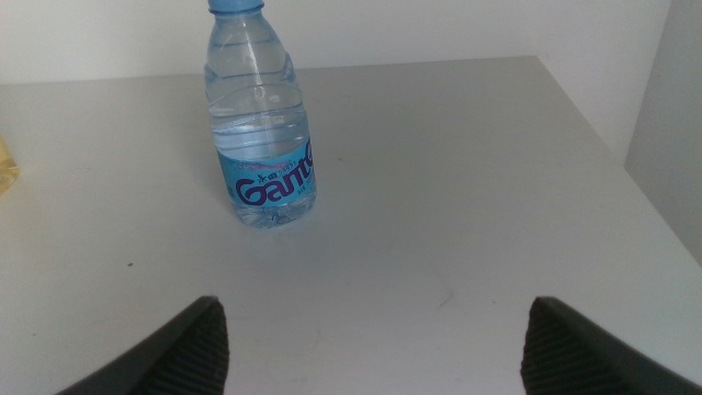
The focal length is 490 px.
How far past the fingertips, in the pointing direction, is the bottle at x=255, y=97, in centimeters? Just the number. 21.6
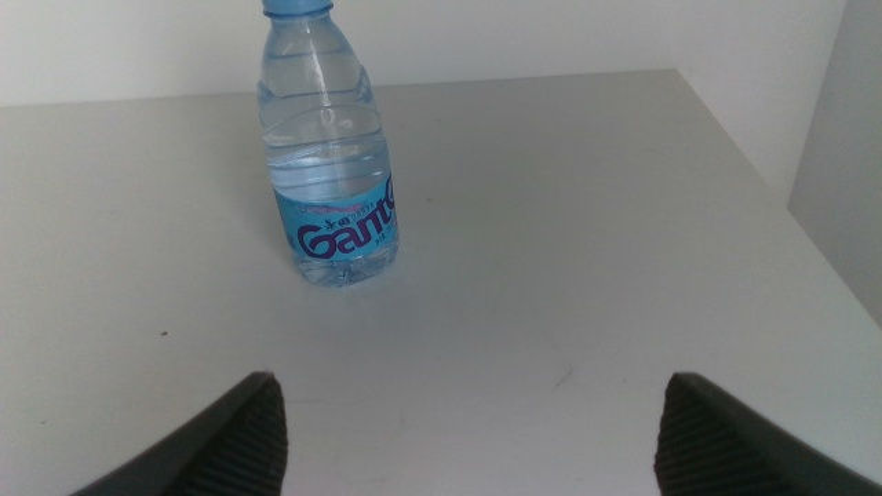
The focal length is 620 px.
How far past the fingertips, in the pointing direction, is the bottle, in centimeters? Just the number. 21.2
